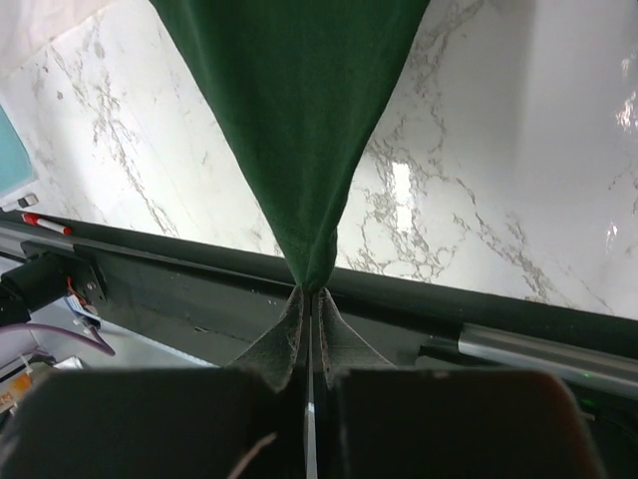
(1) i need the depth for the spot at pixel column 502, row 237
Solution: roughly 21.0 cm
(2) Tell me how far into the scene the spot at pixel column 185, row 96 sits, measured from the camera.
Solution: roughly 28.7 cm
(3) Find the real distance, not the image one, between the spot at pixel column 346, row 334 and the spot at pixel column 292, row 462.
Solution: roughly 3.5 cm
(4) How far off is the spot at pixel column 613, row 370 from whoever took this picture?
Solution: roughly 21.3 cm
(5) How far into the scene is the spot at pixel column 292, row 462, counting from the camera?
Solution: roughly 6.7 cm
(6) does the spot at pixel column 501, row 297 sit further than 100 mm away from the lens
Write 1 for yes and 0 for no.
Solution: 1
